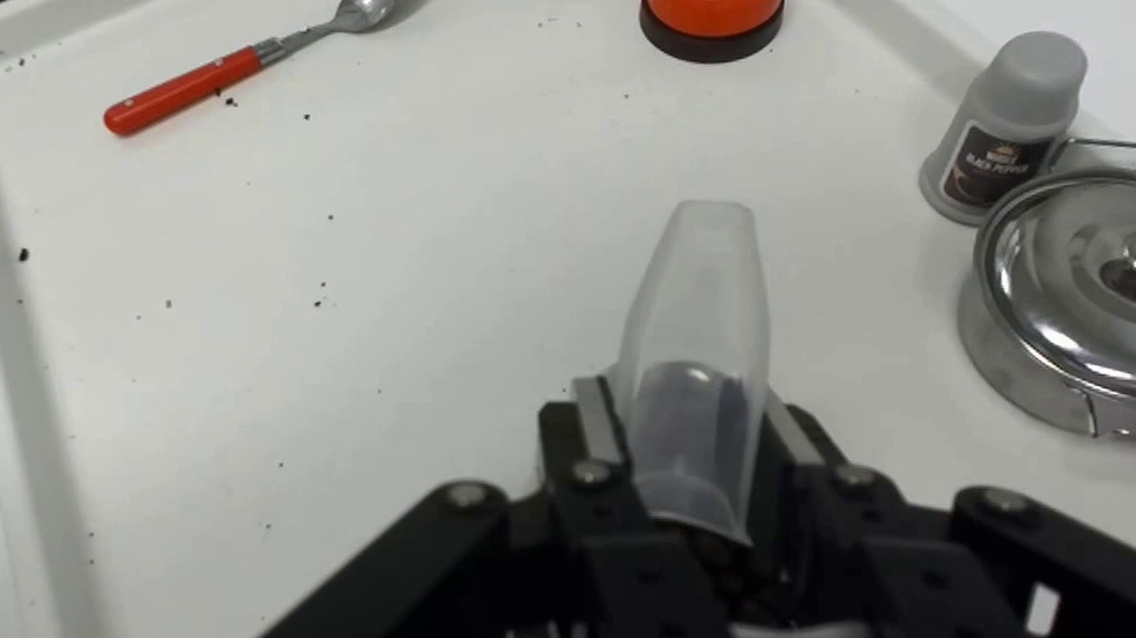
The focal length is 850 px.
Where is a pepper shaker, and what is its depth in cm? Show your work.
Pixel: (1009, 119)
Endpoints: (961, 100), (1056, 156)
Size in the image = sqrt((1056 - 961)**2 + (156 - 100)**2) = 110 px
True size ~ 4.1 cm
Depth = focal length * true size / size in the image = 850 * 4.1 / 110 = 31.7 cm
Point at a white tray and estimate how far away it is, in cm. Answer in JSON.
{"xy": [173, 416], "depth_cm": 36.1}
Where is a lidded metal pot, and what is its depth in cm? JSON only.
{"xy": [1111, 274], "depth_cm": 29.2}
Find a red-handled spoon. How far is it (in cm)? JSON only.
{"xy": [199, 79], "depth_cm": 44.0}
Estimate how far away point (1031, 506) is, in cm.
12.1
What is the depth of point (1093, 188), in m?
0.307
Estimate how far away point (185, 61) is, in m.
0.466
